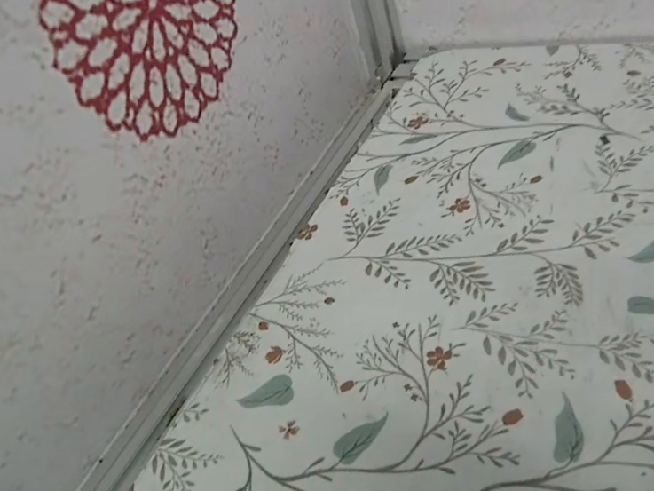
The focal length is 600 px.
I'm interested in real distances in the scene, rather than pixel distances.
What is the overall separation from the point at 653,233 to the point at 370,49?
13.71 inches

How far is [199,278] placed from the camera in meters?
0.460

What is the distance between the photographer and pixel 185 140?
426 millimetres

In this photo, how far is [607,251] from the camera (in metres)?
0.343

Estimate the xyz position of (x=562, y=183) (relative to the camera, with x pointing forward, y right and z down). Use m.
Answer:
(0.390, 0.148, -0.039)

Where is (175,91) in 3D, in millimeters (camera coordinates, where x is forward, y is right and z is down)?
(411, -110, -103)

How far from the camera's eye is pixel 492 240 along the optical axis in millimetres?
374

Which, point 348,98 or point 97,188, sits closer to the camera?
point 97,188

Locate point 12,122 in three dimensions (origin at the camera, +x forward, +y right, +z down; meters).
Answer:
(0.318, -0.176, -0.064)

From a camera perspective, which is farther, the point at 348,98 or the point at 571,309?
the point at 348,98

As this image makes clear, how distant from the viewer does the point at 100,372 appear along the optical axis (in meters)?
0.394

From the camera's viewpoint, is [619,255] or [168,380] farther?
[168,380]

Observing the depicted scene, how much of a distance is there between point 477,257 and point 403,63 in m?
0.318

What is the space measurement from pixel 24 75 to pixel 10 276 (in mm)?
107

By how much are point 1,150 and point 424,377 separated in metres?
0.256

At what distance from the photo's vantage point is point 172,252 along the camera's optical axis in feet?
1.416

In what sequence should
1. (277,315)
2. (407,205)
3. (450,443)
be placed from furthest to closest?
1. (407,205)
2. (277,315)
3. (450,443)

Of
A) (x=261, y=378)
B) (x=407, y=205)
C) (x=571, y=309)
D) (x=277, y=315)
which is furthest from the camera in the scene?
(x=407, y=205)

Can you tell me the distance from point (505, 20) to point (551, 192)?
0.234 meters

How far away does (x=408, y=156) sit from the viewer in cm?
45.5

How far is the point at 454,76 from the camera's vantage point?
20.34 inches

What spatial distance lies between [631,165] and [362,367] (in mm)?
207

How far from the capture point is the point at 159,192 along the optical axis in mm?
413
